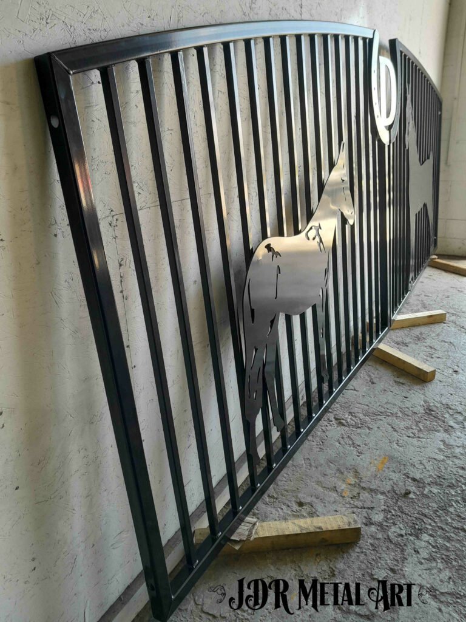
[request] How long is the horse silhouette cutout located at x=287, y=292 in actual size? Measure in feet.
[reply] 3.7
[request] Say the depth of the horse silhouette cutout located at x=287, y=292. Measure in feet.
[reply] 8.2
